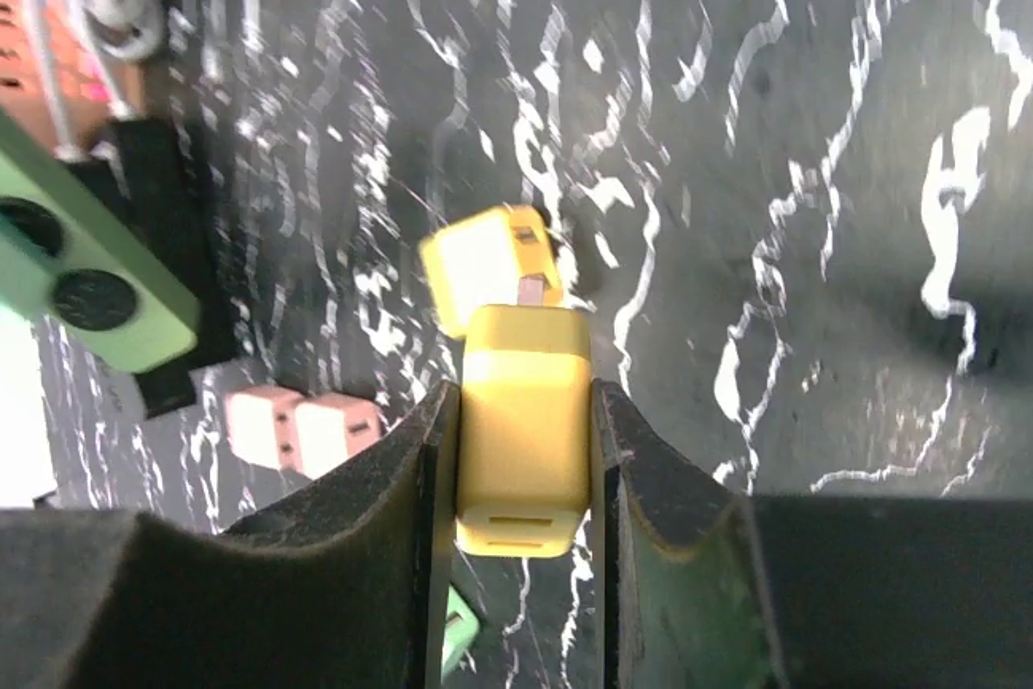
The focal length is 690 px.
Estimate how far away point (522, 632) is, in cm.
31.5
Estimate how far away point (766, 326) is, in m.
0.218
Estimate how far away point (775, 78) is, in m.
0.203
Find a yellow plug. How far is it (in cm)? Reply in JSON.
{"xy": [522, 481], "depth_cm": 13.0}
